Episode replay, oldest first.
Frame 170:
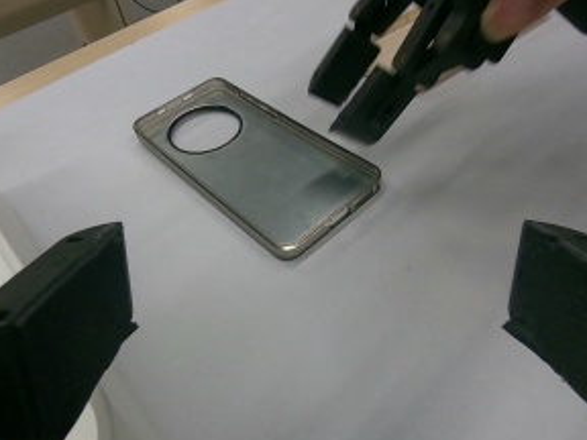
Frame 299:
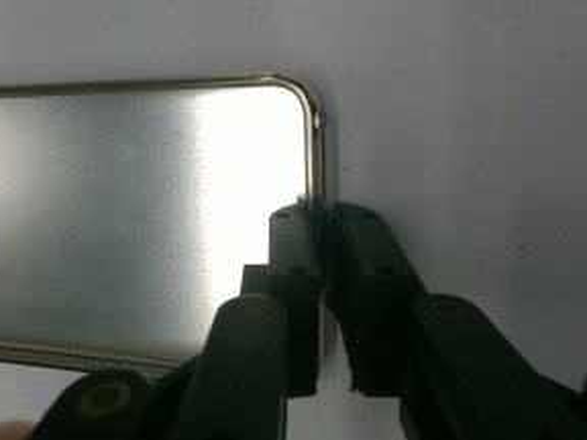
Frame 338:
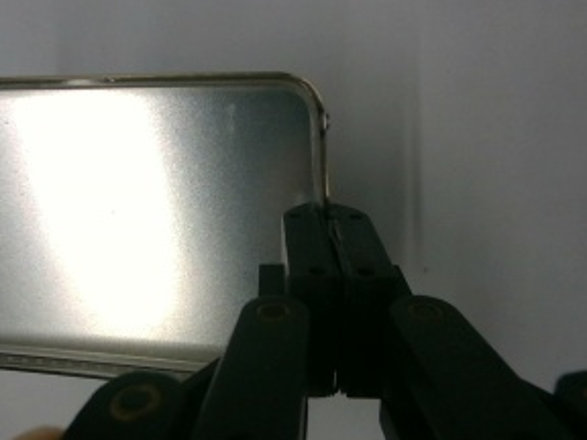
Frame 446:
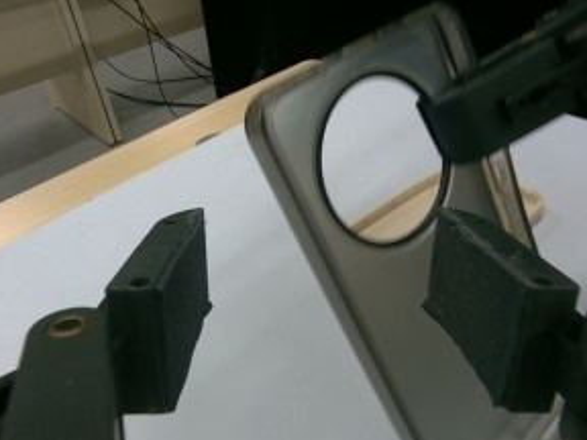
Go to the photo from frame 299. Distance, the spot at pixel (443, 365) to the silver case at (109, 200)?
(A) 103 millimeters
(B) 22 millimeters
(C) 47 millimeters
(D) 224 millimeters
(A) 103 millimeters
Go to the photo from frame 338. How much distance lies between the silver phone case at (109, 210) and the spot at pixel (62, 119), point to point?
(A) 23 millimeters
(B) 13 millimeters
(A) 23 millimeters
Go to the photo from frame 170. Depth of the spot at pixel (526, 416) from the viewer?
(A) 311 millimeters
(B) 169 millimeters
(B) 169 millimeters
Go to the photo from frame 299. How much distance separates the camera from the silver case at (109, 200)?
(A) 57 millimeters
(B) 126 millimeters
(B) 126 millimeters
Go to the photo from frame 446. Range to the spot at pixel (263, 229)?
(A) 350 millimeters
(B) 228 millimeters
(A) 350 millimeters
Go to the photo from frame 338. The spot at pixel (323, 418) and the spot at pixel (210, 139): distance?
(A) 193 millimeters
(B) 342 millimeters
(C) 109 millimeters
(C) 109 millimeters
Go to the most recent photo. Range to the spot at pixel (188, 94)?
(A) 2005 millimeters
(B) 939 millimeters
(A) 2005 millimeters
